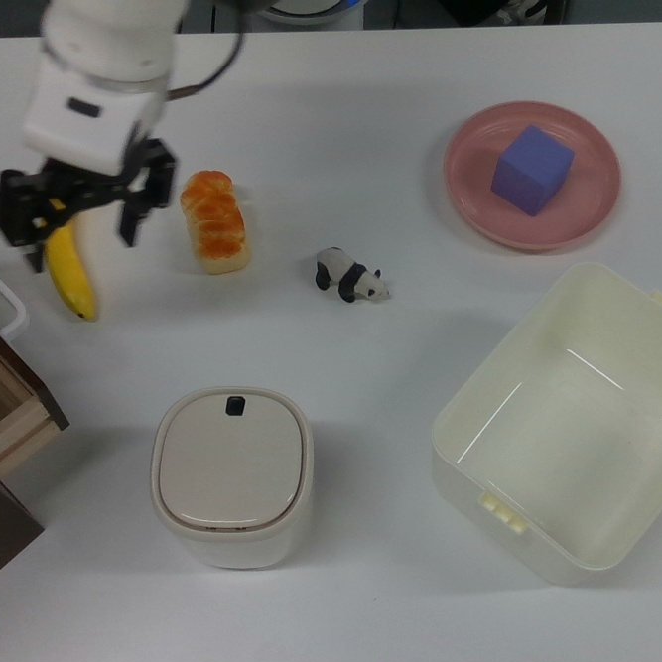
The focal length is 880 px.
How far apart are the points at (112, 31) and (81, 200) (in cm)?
16.8
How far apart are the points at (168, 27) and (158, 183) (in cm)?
19.5
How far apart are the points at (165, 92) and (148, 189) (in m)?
0.156
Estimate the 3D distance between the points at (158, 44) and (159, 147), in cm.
15.8
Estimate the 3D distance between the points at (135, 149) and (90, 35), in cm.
10.6
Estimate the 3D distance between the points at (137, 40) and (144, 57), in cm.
1.5
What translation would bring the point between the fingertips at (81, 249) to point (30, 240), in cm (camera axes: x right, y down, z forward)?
-2.0, 0.1, -6.4
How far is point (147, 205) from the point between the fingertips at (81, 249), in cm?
7.1
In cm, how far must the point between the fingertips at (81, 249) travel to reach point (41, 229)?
7.2
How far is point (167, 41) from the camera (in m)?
0.585
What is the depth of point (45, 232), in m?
0.703
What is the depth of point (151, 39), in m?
0.571
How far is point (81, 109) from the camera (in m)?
0.579
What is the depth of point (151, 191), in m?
0.765
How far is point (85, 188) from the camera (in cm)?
68.5
